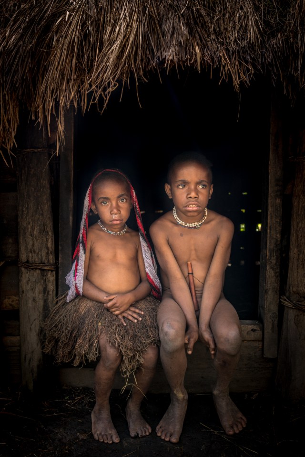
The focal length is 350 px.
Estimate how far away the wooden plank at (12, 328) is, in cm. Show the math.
Opposite edges: (2, 328), (19, 328)
True span ~ 13.8 cm
Apparent span = 19 - 2 = 17 px
Depth = focal length * true span / apparent span = 350 * 13.8 / 17 = 284.1 cm
